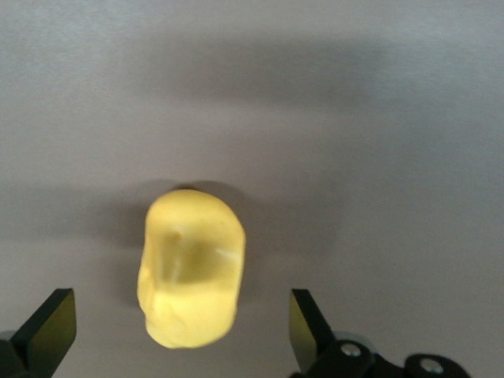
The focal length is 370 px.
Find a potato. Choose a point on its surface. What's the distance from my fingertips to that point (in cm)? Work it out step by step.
Where the fingertips would meet: pixel (183, 312), depth ≈ 16.4 cm
Potato: pixel (192, 266), depth ≈ 16.7 cm
Forward = object depth - fingertip depth = 16.7 - 16.4 = 0.3 cm
Right of the fingertips ≈ 0.4 cm
Down from the fingertips ≈ -2.0 cm
Distance = sqrt(forward^2 + right^2 + down^2) = sqrt(0.3^2 + 0.4^2 + (-2.0)^2) = 2.1 cm
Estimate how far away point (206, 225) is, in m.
0.165
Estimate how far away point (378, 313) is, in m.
0.234
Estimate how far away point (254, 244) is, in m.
0.218
